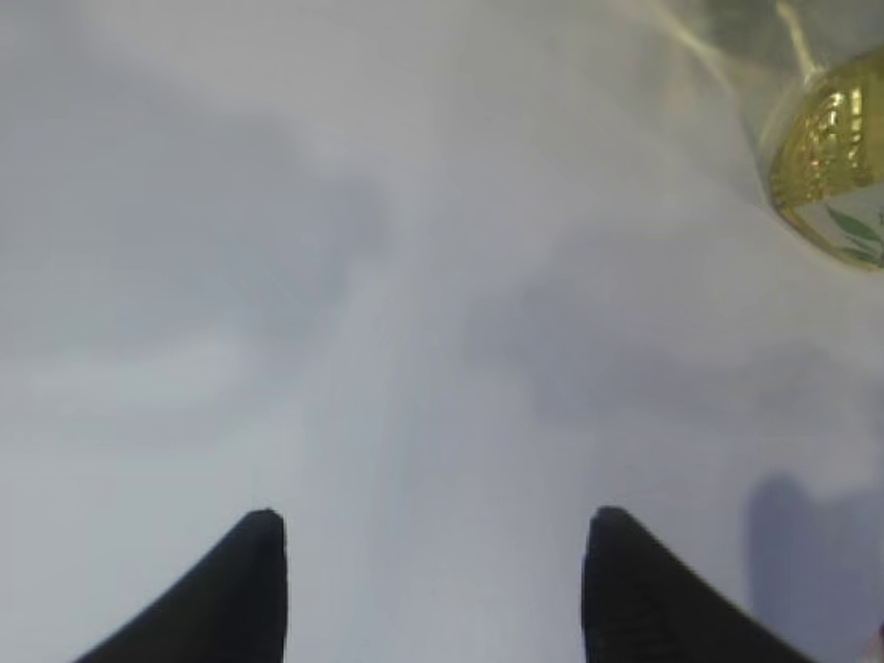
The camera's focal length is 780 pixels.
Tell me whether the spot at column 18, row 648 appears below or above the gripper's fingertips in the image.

below

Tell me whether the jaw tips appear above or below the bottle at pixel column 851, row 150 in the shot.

below

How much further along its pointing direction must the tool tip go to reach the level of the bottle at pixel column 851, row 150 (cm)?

13.1 cm

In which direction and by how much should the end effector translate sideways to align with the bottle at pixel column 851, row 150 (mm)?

119 mm to the right

